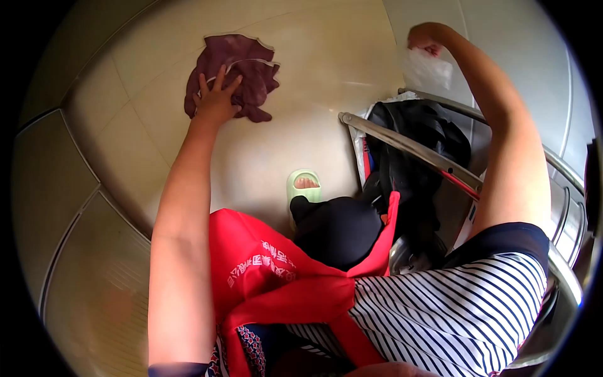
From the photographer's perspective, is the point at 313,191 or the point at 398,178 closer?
the point at 398,178

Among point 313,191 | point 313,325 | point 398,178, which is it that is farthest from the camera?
point 313,191

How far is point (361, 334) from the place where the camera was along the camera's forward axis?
0.134m

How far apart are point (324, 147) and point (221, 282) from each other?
468mm

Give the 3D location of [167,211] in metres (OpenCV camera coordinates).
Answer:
(-0.176, 0.030, 0.199)

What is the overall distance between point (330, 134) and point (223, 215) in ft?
1.270

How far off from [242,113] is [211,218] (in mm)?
256

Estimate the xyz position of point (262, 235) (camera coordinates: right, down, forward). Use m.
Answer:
(-0.092, 0.100, 0.390)

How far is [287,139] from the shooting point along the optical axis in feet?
1.761

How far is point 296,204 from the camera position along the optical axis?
0.577 meters

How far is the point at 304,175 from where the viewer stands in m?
0.583

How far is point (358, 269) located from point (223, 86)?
1.489 ft

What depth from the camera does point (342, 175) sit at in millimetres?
672

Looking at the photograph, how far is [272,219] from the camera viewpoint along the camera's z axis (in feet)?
2.192

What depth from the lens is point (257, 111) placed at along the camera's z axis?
443 millimetres

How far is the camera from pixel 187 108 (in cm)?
37.4

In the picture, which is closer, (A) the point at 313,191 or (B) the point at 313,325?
(B) the point at 313,325

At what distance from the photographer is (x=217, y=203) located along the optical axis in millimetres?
562

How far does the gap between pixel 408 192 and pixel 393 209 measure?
23.5cm

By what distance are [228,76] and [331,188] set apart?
19.10 inches

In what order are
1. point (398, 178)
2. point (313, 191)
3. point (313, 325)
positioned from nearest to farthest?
point (313, 325) < point (398, 178) < point (313, 191)

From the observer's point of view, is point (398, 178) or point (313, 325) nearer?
point (313, 325)

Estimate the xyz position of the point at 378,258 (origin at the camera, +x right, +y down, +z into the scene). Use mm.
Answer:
(97, 95, 237)
